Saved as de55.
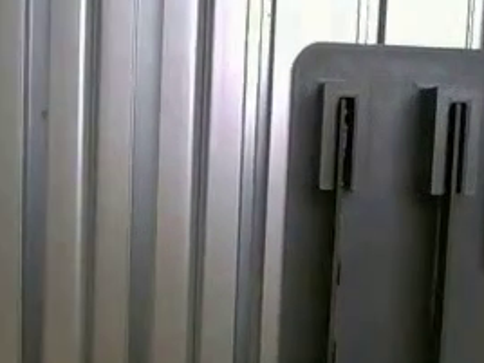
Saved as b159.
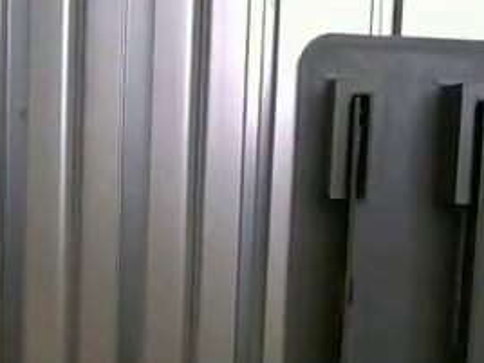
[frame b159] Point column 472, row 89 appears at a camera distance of 0.200 m.
